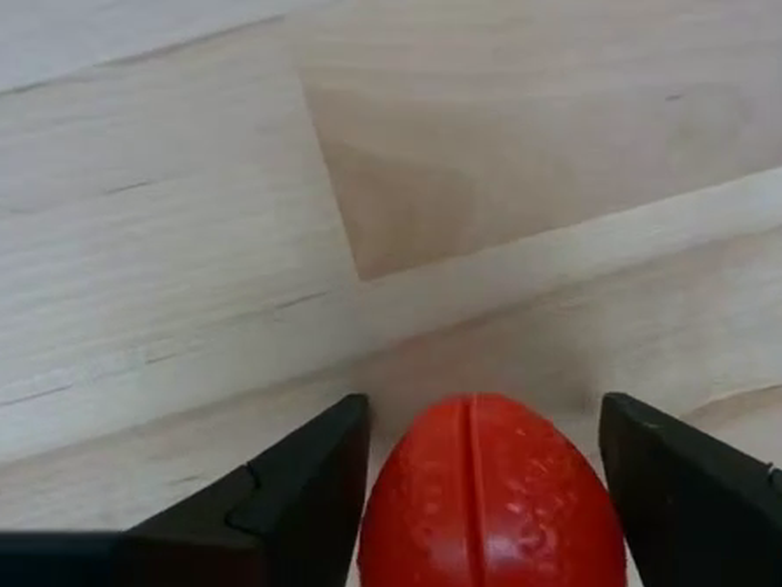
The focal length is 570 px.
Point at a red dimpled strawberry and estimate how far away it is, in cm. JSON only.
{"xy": [489, 538], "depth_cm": 7.1}
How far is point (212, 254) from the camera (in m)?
0.094
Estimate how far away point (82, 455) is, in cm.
10.1
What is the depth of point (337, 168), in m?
0.092
